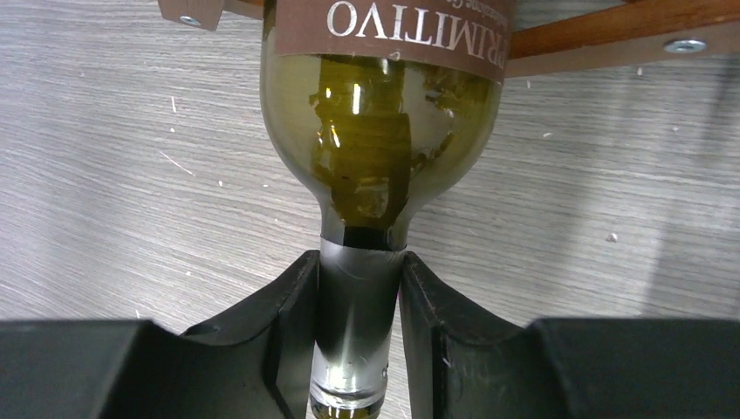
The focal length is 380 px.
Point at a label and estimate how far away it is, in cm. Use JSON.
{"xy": [450, 34], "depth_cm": 8.9}
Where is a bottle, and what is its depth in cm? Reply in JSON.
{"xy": [379, 120], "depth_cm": 9.7}
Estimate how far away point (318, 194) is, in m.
0.117
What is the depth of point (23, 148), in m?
0.335
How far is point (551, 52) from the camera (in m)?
0.117
